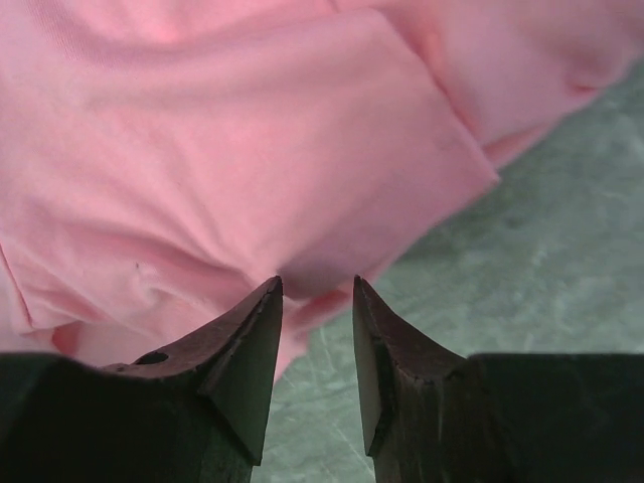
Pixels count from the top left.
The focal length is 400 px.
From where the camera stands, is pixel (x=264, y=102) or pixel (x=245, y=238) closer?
Pixel (x=264, y=102)
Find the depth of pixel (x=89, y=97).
Around 12.9 centimeters
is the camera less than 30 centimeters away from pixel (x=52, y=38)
Yes
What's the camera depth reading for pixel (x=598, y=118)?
Around 13.0 centimeters
